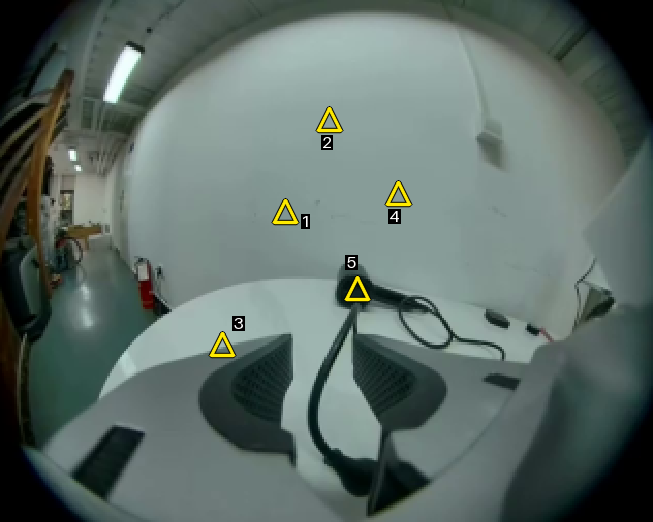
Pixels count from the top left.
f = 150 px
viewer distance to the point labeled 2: 415 mm.
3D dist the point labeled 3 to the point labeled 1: 441 mm.
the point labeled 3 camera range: 172 mm.
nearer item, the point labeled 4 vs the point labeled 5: The point labeled 5.
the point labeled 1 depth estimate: 511 mm.
